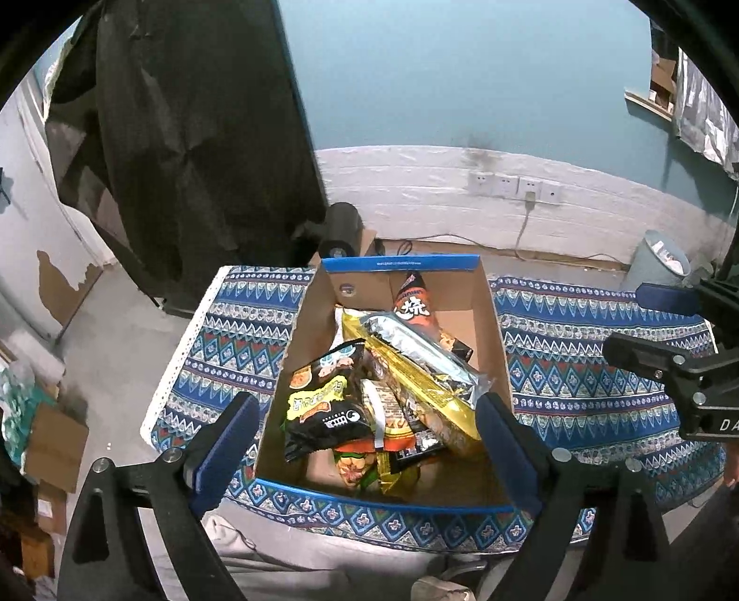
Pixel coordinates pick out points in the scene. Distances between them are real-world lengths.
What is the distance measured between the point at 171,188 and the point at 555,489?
66.0 centimetres

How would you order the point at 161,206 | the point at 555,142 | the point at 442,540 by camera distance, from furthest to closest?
the point at 555,142, the point at 161,206, the point at 442,540

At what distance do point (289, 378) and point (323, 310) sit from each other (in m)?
0.131

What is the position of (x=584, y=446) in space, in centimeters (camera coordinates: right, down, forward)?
(29.0, 19.0, 27.0)

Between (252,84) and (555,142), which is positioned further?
(555,142)

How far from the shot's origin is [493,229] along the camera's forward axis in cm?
95.8

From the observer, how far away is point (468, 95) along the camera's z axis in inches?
24.78

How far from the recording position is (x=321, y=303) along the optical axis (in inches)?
15.77

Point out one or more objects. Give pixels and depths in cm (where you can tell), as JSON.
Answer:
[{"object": "black bag", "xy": [326, 401], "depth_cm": 21.6}, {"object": "orange bag", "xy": [415, 312], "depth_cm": 33.0}, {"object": "black cylinder", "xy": [340, 232], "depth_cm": 89.5}, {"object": "cardboard box", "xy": [297, 326], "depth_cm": 32.7}, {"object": "grey bin", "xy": [660, 260]}]

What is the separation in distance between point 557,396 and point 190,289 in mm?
857

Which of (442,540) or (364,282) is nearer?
(442,540)

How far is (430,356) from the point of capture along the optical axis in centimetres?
26.5

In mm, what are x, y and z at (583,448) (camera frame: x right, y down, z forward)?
(286, 191, 268)

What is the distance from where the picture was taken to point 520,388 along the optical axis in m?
0.327

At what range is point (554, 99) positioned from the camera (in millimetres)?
547

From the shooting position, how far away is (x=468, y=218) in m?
0.953

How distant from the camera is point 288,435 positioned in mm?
221

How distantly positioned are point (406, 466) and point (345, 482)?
0.071 metres
